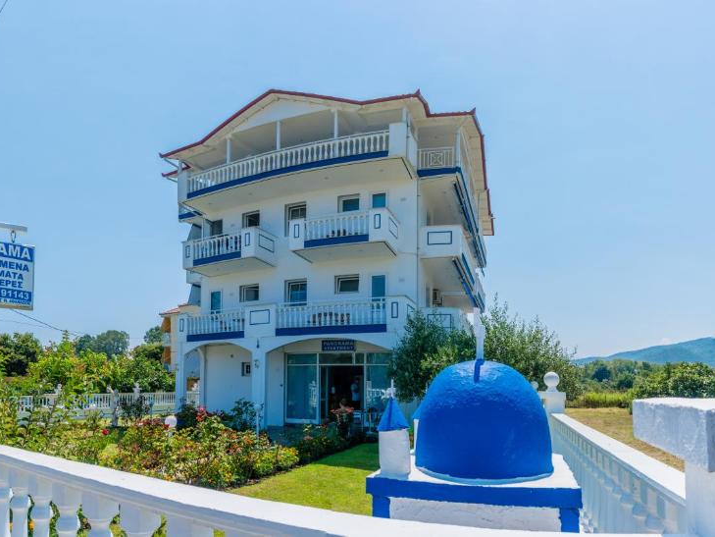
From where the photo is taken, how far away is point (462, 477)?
440cm

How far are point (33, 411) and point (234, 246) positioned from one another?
1857 centimetres

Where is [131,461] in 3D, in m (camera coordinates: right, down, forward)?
(-4.28, 3.66, 10.61)

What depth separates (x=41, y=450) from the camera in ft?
17.7

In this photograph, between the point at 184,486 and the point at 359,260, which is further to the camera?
the point at 359,260

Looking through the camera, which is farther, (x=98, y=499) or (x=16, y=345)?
(x=16, y=345)

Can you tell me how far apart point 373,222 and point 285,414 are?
9284 mm

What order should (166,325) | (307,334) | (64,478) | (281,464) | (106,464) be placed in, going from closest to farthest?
1. (64,478)
2. (106,464)
3. (281,464)
4. (307,334)
5. (166,325)

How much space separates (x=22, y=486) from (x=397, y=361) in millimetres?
16814

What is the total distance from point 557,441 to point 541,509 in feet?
14.9

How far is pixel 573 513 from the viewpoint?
4.19 meters

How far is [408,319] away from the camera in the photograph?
2050cm

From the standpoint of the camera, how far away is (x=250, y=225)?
26.8m

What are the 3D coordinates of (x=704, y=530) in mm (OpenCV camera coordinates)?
(861, 652, 1490)

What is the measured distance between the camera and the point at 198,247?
25.6 m

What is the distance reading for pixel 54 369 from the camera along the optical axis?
19.6 feet

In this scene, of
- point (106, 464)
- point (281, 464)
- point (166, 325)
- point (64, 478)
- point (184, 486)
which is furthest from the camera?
point (166, 325)

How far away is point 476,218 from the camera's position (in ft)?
99.2

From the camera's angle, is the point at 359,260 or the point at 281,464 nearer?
the point at 281,464

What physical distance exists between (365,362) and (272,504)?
21.4 metres

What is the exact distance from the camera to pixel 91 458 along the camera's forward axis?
19.4ft

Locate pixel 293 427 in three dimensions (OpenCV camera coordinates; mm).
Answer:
(-2573, 6358, 22848)

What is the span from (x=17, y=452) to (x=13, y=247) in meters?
6.12
